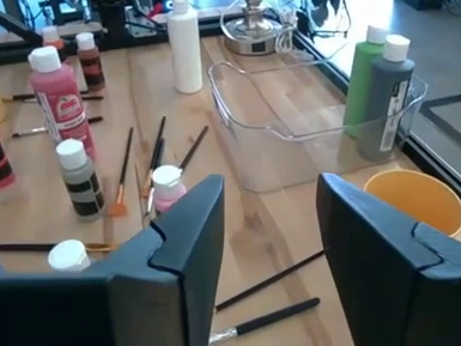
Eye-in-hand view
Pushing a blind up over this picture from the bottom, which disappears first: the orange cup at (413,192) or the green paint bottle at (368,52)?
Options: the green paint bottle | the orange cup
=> the orange cup
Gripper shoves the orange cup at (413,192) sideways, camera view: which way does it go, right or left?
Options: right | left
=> right
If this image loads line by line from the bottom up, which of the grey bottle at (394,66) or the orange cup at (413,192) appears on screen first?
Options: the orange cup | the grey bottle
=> the orange cup
